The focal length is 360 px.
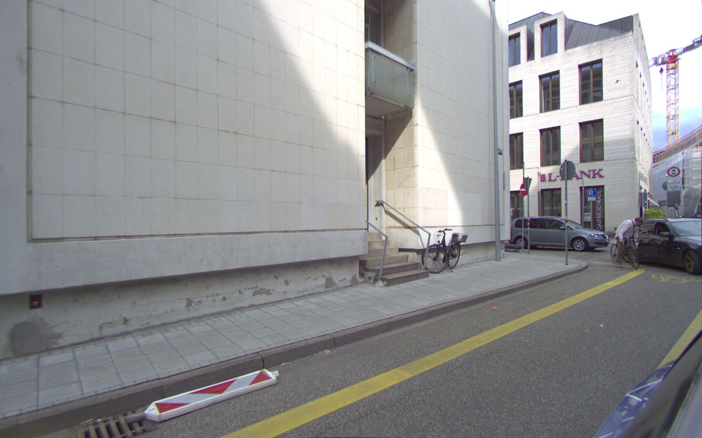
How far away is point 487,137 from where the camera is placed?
39.0 ft

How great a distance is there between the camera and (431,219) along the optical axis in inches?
374

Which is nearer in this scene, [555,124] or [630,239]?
[630,239]

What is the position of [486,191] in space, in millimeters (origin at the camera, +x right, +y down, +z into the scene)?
(4567, -735, 11837)

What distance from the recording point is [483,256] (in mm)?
11830

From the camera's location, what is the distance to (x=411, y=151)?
30.3 ft

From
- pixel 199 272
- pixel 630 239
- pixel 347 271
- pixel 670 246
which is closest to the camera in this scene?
pixel 199 272

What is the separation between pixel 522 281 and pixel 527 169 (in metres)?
20.1

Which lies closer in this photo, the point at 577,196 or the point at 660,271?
the point at 660,271

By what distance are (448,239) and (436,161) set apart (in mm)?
2071

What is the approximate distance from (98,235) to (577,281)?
9.55 m

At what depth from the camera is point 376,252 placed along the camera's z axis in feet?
28.3

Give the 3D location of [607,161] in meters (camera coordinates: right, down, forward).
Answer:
(16.24, -3.20, 22.55)

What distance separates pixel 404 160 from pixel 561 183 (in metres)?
19.6

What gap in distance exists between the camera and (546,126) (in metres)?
25.2

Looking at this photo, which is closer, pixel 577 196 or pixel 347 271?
pixel 347 271

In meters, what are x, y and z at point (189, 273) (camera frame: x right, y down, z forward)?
(-2.24, 0.80, 5.18)

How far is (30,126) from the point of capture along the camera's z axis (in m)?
3.91

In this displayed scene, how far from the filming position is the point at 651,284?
314 inches

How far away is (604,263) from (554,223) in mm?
7220

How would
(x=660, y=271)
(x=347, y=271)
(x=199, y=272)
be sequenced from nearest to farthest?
(x=199, y=272)
(x=347, y=271)
(x=660, y=271)

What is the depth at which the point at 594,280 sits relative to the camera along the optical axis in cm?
879

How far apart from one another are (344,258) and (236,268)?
238cm
